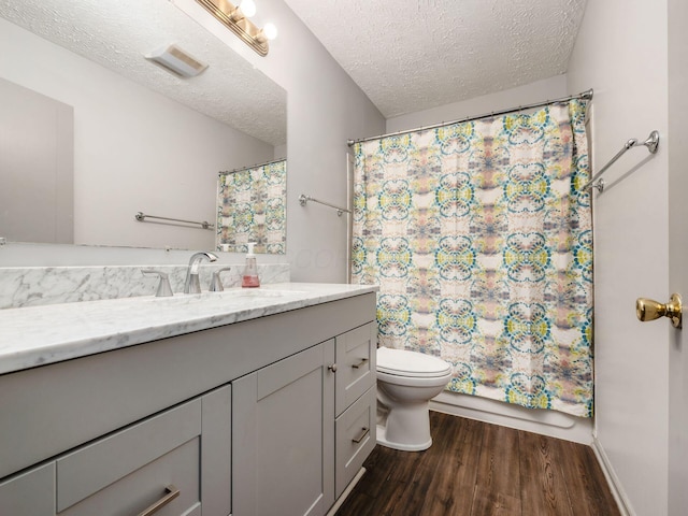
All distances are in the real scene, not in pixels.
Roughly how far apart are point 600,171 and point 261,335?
1.57 metres

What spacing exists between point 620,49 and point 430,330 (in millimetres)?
1607

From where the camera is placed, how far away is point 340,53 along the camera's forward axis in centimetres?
207

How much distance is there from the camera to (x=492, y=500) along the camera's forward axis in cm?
130

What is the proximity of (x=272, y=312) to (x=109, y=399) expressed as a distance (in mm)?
383

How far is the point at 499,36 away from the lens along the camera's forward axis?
1.87 m

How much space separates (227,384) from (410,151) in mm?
1879

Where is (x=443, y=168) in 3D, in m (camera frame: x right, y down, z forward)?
(0.63, -0.57, 2.03)

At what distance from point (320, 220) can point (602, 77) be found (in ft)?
5.16

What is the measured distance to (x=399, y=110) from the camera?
2.76 m

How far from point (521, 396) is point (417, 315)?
72cm

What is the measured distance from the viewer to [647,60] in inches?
40.6

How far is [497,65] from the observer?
2.13 meters

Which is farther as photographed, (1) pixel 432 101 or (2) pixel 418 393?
(1) pixel 432 101

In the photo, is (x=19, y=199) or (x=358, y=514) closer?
(x=19, y=199)

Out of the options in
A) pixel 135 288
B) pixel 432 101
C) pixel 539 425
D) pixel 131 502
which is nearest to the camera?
pixel 131 502

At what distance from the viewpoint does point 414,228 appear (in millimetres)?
2113

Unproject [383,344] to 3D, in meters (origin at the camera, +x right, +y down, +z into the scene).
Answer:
(0.27, 0.60, 2.21)

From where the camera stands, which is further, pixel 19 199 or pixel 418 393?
pixel 418 393

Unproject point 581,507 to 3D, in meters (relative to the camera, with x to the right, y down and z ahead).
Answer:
(0.94, 0.99, 1.26)

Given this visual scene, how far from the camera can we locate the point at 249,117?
1517mm

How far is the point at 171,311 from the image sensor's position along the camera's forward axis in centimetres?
75

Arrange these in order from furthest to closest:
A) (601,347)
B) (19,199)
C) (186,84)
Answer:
(601,347)
(186,84)
(19,199)
